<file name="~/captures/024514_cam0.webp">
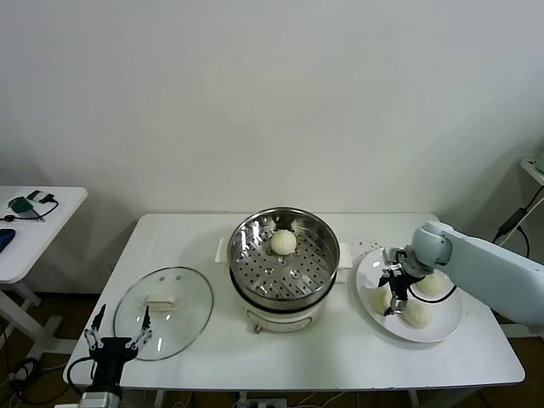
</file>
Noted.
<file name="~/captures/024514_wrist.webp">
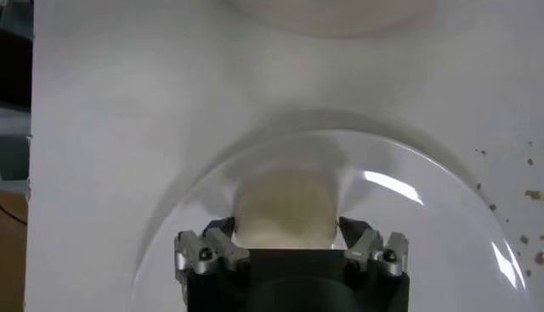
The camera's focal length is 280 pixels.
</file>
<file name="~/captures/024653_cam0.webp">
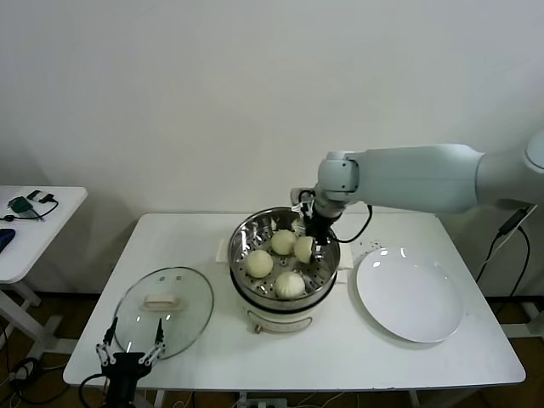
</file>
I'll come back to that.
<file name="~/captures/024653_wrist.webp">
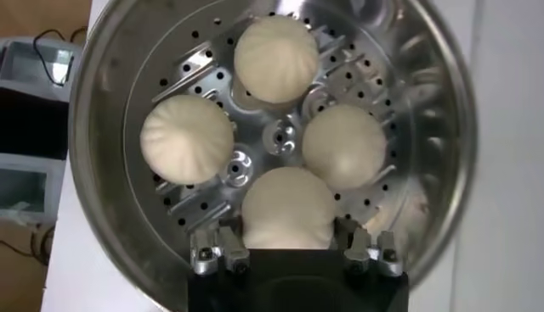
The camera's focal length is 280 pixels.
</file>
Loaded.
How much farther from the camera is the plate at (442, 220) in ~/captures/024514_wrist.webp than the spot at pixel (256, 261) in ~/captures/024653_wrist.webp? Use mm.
84 mm
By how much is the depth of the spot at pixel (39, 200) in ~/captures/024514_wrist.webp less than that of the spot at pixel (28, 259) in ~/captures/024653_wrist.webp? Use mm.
769 mm
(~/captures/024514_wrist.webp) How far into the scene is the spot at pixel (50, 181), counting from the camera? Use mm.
240 mm
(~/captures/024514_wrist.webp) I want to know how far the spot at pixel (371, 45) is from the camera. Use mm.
255 mm
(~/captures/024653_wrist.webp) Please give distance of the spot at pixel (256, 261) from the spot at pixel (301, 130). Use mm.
146 mm
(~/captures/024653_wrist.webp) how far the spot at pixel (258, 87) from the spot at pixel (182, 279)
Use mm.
169 mm
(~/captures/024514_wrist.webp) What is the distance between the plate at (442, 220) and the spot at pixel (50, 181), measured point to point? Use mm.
342 mm
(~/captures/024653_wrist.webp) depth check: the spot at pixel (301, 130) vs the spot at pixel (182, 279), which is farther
the spot at pixel (301, 130)
